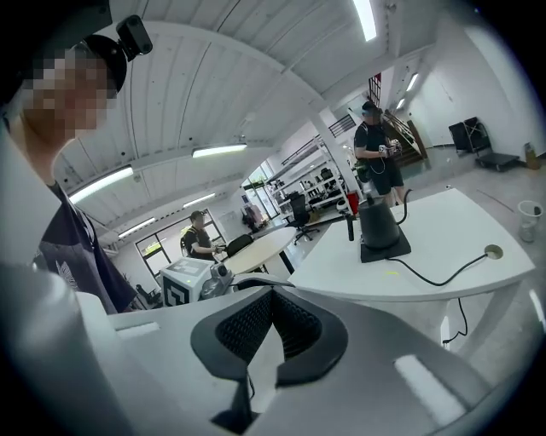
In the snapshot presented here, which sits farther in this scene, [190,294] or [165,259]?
[165,259]

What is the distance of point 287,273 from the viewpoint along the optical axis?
2.106 meters

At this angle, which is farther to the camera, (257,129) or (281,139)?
(281,139)

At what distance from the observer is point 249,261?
3.659 feet

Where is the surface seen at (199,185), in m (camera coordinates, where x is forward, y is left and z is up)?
(3.699, 2.358, 1.125)

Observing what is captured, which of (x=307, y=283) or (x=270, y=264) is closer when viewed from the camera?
(x=307, y=283)

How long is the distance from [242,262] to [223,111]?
90.61 inches

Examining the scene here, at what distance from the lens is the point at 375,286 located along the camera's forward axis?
28.0 cm

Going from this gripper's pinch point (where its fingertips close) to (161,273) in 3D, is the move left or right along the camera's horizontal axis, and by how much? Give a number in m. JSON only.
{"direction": "left", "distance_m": 0.149}

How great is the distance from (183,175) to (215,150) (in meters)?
1.375

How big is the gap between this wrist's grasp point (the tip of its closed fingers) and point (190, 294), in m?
0.104

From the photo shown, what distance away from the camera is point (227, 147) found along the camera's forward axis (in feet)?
7.159

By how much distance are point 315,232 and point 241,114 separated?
2987 millimetres

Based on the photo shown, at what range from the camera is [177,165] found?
223.6 cm

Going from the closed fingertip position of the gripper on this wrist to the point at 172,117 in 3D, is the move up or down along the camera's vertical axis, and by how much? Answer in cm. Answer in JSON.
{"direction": "up", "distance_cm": 147.5}

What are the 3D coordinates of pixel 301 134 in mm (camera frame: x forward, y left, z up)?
(6416, -1579, 4834)

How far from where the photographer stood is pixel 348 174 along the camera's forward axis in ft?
8.902

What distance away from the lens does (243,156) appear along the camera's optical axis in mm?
3553

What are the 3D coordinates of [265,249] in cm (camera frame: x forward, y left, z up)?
(125.2, 7.7, -28.2)

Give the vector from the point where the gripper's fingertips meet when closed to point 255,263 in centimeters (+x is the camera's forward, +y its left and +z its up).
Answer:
(89.6, 13.7, -29.3)

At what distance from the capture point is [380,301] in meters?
0.250

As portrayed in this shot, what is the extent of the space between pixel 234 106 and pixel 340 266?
257.5 centimetres

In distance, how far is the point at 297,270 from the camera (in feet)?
1.922

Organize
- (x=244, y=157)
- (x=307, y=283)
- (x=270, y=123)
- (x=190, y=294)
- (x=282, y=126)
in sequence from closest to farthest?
(x=190, y=294) → (x=307, y=283) → (x=270, y=123) → (x=282, y=126) → (x=244, y=157)

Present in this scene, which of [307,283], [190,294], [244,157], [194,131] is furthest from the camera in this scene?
[244,157]

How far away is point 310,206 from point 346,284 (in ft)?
9.773

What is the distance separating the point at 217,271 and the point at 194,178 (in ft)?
12.571
